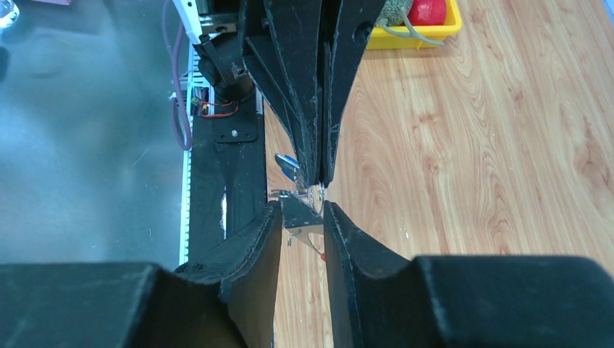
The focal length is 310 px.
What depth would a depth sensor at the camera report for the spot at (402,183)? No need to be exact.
~50 cm
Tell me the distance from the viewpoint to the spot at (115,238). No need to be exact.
~46 cm
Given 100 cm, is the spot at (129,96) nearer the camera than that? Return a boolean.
true
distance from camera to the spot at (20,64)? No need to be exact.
~54 cm
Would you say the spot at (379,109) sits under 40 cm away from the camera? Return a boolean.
false
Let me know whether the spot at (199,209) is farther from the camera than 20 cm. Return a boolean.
true
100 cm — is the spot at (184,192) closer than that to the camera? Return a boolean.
true
